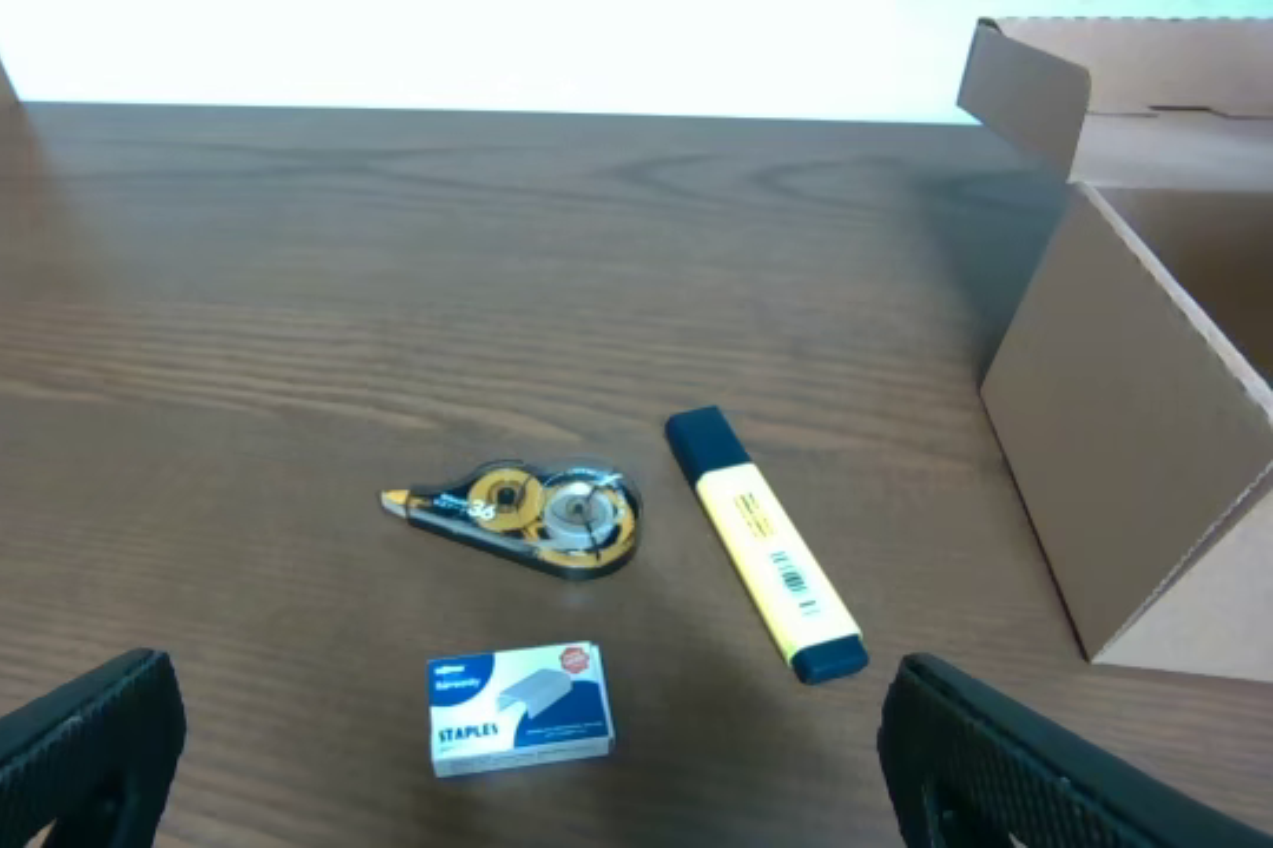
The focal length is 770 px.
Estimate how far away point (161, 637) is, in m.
0.26
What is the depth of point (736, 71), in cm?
54.2
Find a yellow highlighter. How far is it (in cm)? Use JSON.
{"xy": [805, 611], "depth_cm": 24.3}
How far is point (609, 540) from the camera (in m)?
0.27
